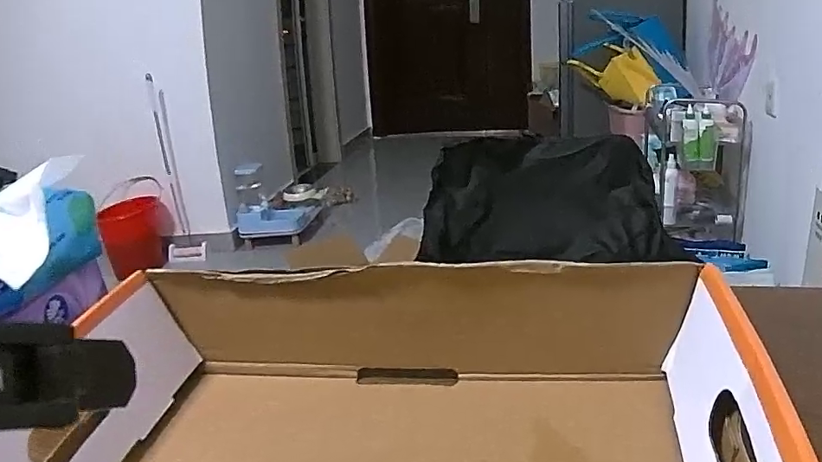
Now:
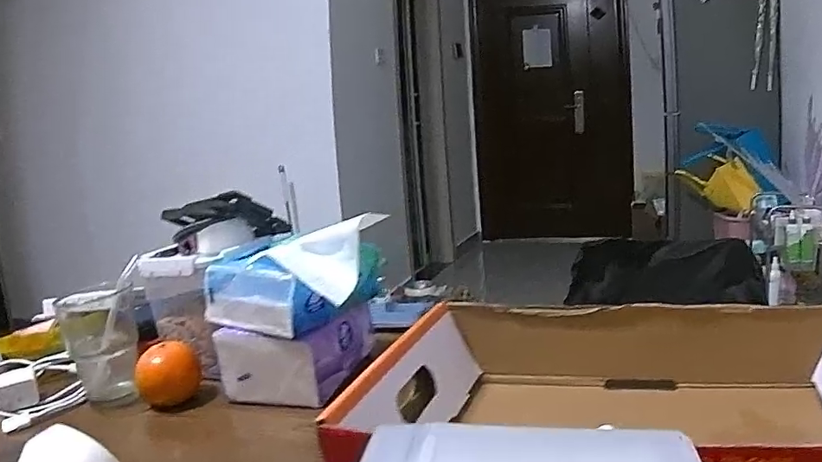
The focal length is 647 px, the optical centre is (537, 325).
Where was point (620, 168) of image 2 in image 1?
[516, 58]
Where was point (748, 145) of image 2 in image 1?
[646, 34]
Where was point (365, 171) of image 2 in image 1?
[239, 73]
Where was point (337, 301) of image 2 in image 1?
[19, 281]
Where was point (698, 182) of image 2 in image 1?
[592, 73]
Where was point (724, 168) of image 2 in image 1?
[620, 58]
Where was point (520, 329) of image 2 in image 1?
[237, 302]
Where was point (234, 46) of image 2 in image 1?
out of view
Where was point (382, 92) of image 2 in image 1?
out of view
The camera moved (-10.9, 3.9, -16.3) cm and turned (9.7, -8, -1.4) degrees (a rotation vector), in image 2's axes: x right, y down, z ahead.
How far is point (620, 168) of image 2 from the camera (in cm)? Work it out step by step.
Match in image 1: (516, 58)
Lens distortion: too large to triangulate
Estimated depth ≈ 461.7 cm
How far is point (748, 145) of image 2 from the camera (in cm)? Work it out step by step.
Match in image 1: (646, 34)
Lens distortion: too large to triangulate
Estimated depth ≈ 244.3 cm
